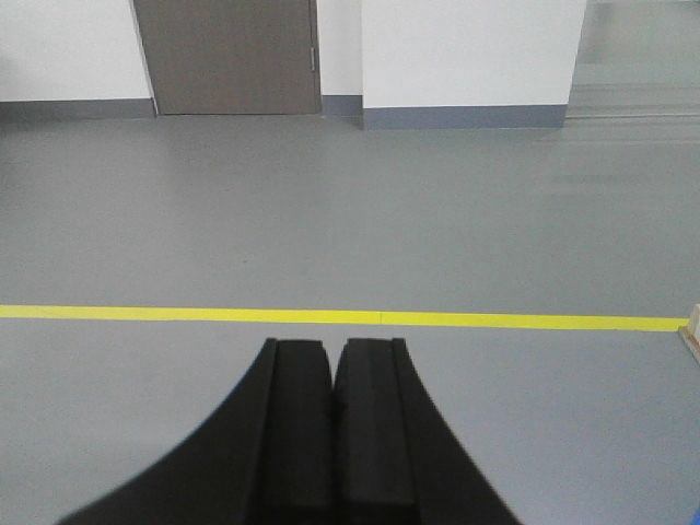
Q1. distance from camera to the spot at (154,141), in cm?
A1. 271.5 cm.

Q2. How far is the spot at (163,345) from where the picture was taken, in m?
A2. 1.431 m.

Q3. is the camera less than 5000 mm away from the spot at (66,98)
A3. Yes.

